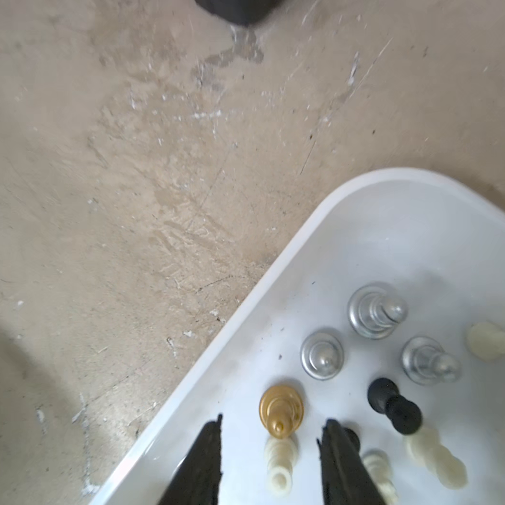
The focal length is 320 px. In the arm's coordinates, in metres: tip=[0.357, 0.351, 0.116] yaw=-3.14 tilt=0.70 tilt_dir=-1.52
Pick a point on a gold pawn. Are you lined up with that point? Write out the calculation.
Gold pawn: pixel (281, 406)
Where the gripper would land if lowered vertically: (276, 392)
Gap right in the picture ≈ 0.003 m
Gap up in the picture ≈ -0.005 m
Picture right, in the arm's axes = (cos(yaw), sin(yaw)) = (cos(-3.14), sin(-3.14)) = (-1.000, -0.002)
Picture up, in the arm's axes = (-sin(yaw), cos(yaw)) = (0.002, -1.000)
Move = gap right × picture right + gap up × picture up = 0.003 × (-1.000, -0.002) + (-0.005) × (0.002, -1.000) = (-0.003, 0.005) m
New position = tip + move = (0.357, 0.351) + (-0.003, 0.005) = (0.354, 0.356) m
Distance to move = √((-0.003)² + 0.005²) = 0.006 m
Lined up (within 0.02 m)? 0.006 < 0.02, so yes
